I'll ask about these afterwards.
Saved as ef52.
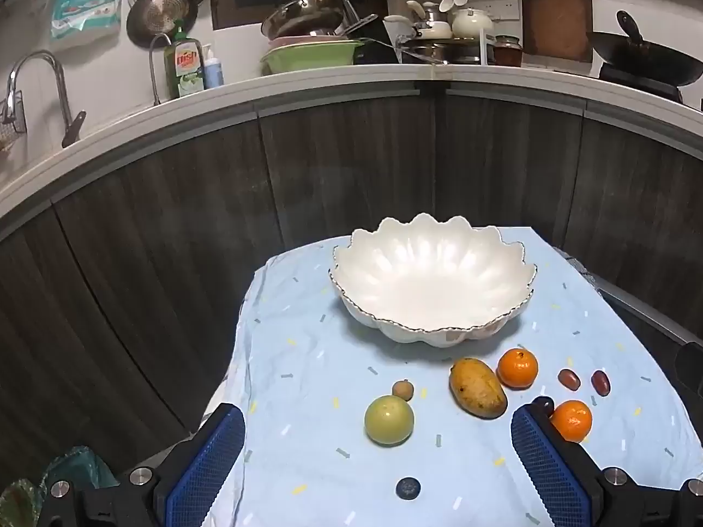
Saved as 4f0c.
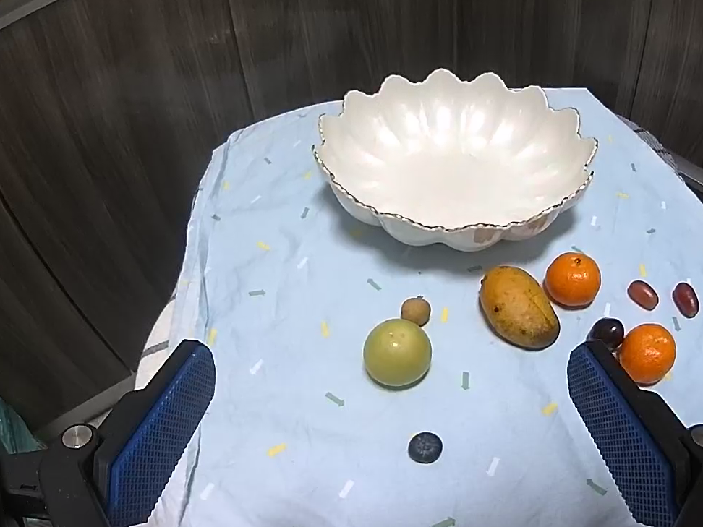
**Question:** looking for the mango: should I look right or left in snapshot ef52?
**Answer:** right

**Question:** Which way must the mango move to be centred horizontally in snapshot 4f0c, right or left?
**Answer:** left

